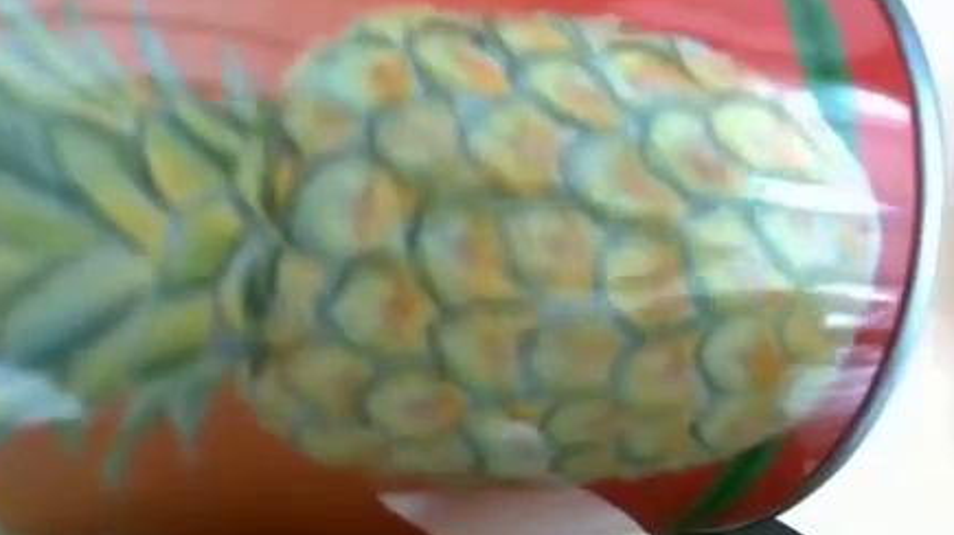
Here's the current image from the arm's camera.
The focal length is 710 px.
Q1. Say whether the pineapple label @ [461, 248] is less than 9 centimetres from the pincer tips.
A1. yes

